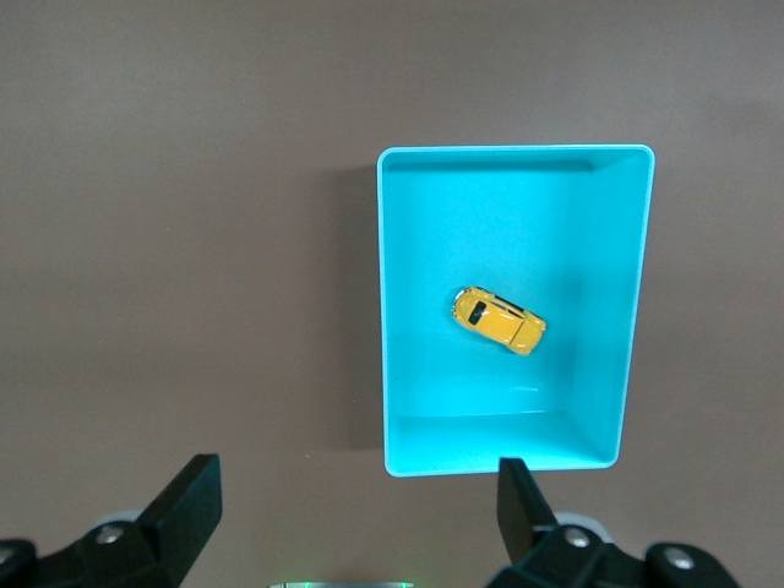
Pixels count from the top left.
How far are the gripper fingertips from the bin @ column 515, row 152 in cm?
roughly 34.0 centimetres
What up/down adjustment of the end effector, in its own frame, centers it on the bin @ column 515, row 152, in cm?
15.7 centimetres up
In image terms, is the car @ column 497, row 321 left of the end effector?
no
